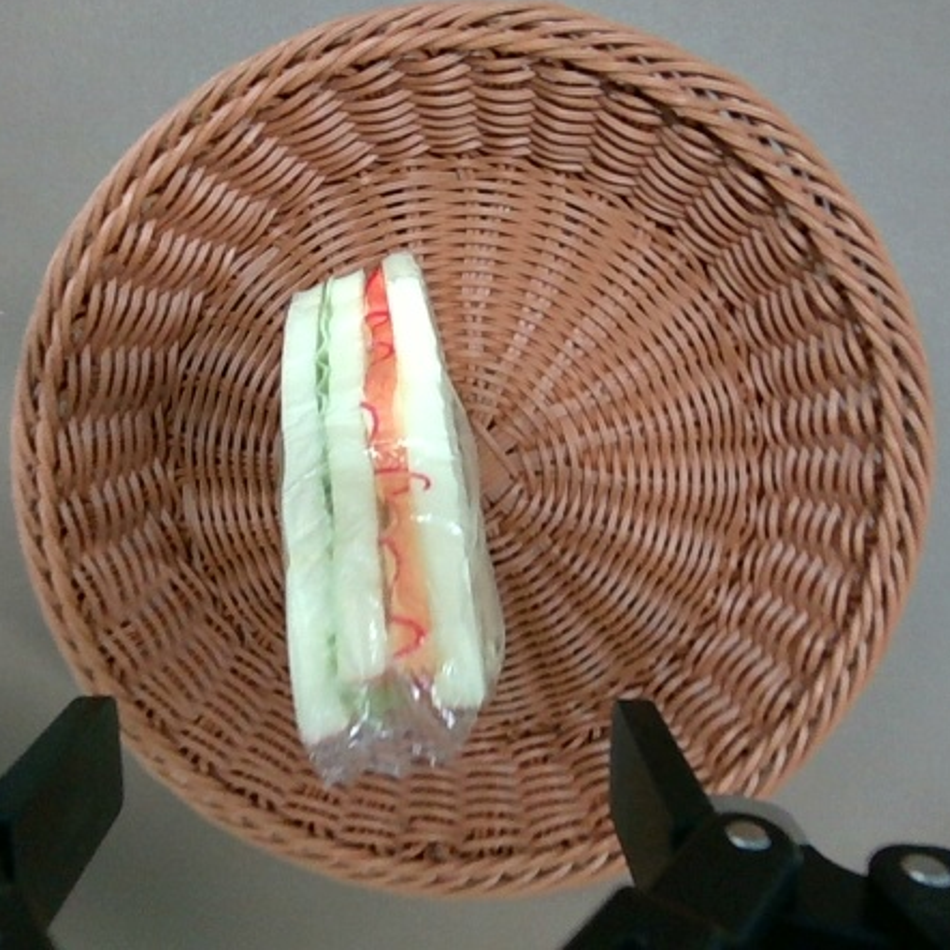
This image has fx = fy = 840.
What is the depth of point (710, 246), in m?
0.282
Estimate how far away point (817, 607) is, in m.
0.280
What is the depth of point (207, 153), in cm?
25.4
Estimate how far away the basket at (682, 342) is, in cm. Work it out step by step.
Real size ≈ 29.1 cm
Opposite edges: (71, 664), (870, 226)
Size in the image = √((870 - 71)² + (664 - 226)²) = 911 px
Depth = focal length × real size / size in the image = 840 × 29.1 / 911 = 26.8 cm
